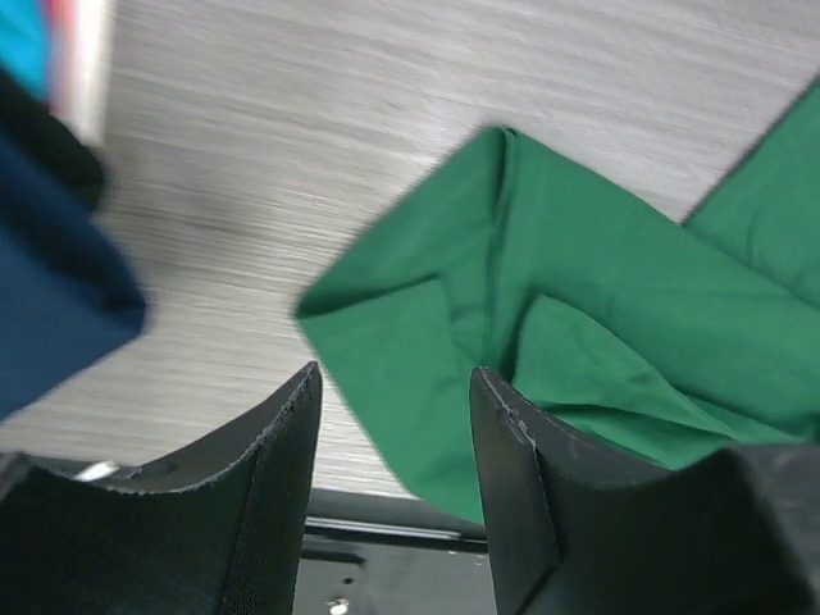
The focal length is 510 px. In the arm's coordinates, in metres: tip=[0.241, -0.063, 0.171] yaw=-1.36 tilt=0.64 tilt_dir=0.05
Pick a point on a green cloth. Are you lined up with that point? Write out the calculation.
Green cloth: at (519, 265)
Going straight down, the gripper lands at: (371, 278)
Offset right in the picture ≈ 0.089 m
Offset up in the picture ≈ 0.006 m
Picture right, in the arm's axes = (cos(yaw), sin(yaw)) = (cos(-1.36), sin(-1.36)) = (0.209, -0.978)
Picture up, in the arm's axes = (-sin(yaw), cos(yaw)) = (0.978, 0.209)
Move = offset right · picture right + offset up · picture up = 0.089 · (0.209, -0.978) + 0.006 · (0.978, 0.209) = (0.024, -0.086) m
Target = tip + move = (0.241, -0.063) + (0.024, -0.086) = (0.265, -0.149) m
Length of the move = √(0.024² + (-0.086)²) = 0.089 m
Lined up (within 0.02 m)? 0.089 ≥ 0.02, so no
